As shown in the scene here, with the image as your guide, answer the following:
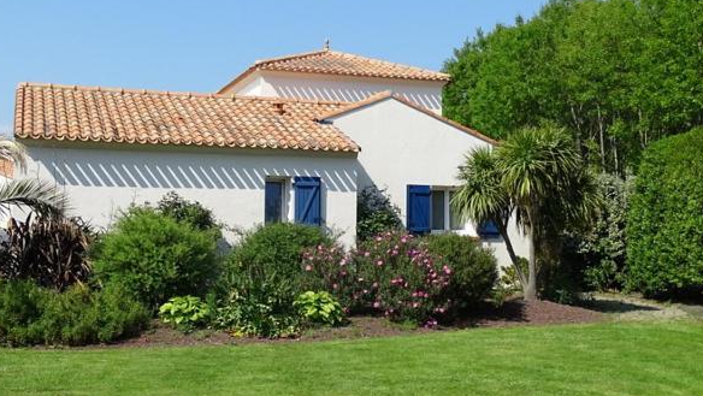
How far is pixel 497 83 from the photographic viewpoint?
37.1m

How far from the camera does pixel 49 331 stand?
39.8 ft

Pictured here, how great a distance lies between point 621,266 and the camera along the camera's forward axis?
68.6 ft

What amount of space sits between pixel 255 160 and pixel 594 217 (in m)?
7.38

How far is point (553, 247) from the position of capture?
1770 cm

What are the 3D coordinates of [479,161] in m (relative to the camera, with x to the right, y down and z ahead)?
(2.66, -0.75, 17.58)

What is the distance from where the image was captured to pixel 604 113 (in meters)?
33.5

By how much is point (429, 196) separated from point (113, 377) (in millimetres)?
12267

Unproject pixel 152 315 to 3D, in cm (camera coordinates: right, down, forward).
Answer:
(-326, 193, 1381)

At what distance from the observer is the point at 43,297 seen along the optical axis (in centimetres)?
1267

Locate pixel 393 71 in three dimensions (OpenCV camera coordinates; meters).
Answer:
(1.34, -4.10, 27.32)

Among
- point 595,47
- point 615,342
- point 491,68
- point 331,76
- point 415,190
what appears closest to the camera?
point 615,342

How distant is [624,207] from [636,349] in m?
9.40

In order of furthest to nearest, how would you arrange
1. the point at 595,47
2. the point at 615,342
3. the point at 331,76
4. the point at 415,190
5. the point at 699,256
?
the point at 595,47 → the point at 331,76 → the point at 415,190 → the point at 699,256 → the point at 615,342

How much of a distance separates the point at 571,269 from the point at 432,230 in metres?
3.48

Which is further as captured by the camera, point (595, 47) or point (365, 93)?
point (595, 47)

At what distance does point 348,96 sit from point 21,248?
13.6m

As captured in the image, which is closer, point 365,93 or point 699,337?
point 699,337

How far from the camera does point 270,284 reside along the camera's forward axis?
13.9 meters

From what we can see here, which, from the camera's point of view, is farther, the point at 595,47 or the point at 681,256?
the point at 595,47

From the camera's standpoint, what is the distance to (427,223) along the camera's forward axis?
67.7 feet

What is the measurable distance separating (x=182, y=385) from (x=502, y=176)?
9638mm

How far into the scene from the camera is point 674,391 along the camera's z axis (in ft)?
31.2
